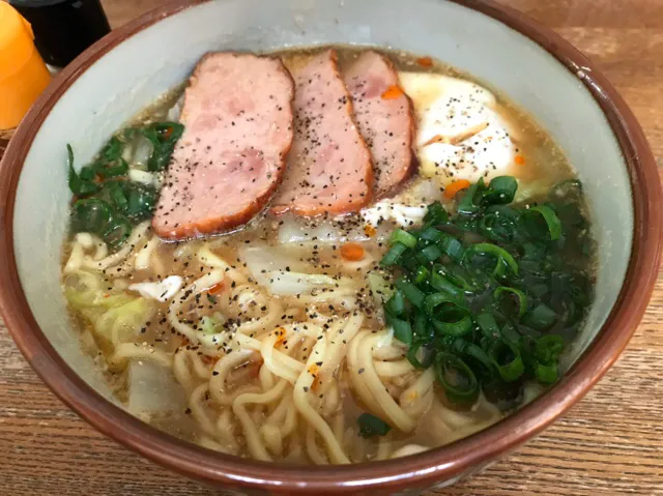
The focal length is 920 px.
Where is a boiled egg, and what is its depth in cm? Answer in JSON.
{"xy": [458, 128], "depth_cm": 29.8}
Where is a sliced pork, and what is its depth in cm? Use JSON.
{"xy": [227, 146], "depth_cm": 29.7}
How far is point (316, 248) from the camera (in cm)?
27.7
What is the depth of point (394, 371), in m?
0.25
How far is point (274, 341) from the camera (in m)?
0.25
